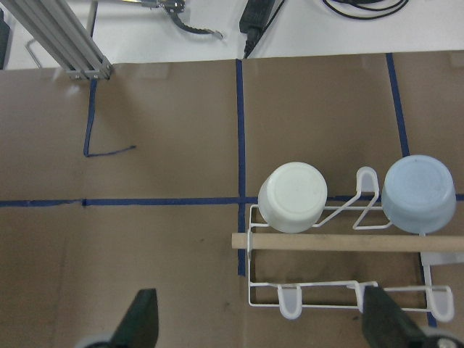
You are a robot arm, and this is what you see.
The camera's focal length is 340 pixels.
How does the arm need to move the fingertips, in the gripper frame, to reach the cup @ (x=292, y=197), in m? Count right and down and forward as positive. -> (+0.049, -0.017, +0.189)
